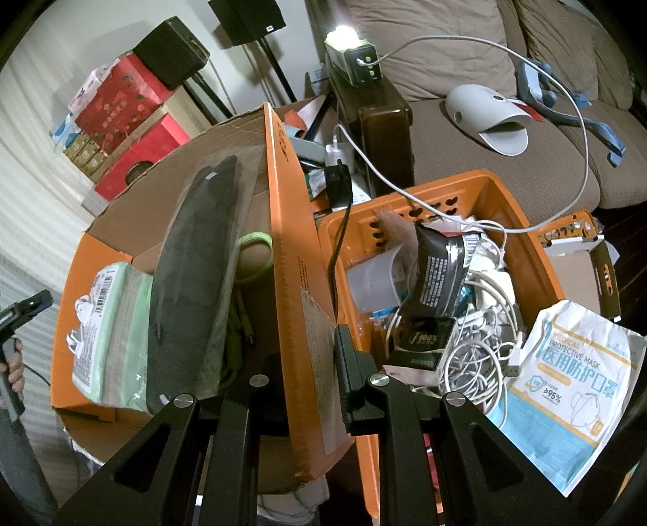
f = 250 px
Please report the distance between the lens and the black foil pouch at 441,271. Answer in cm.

20.9 cm

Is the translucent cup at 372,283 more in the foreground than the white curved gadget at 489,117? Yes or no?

yes

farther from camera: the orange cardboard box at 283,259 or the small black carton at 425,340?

the small black carton

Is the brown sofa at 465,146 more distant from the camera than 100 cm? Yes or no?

no

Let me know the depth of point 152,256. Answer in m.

0.283 m

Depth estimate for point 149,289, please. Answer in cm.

19.3 cm

